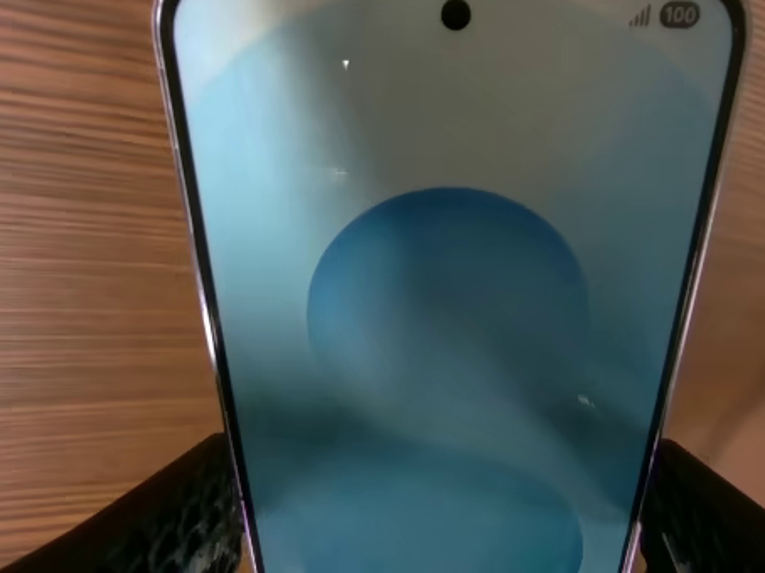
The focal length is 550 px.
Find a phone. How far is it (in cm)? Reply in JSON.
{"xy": [449, 125], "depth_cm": 6.6}
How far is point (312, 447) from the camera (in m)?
0.083
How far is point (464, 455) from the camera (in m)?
0.084
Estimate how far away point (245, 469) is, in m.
0.084
